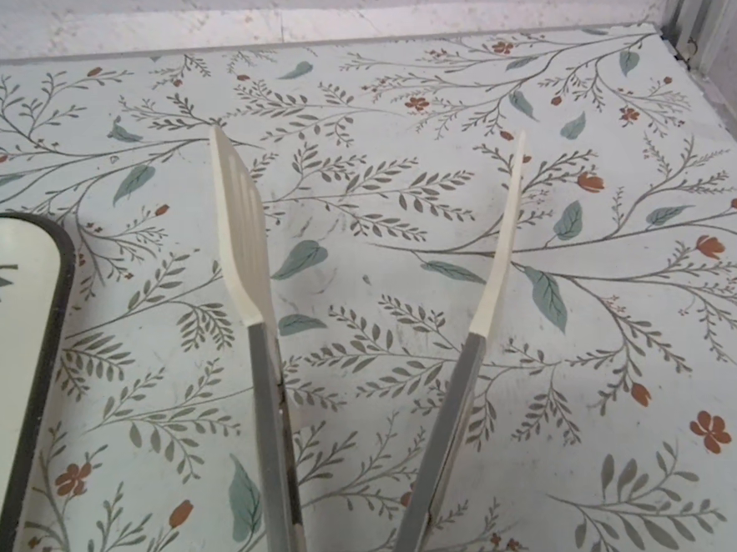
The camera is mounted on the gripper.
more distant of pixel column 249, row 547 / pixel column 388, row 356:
Pixel column 388, row 356.
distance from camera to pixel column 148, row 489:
234 millimetres.
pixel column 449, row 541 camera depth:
210 millimetres.
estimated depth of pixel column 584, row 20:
465 millimetres.
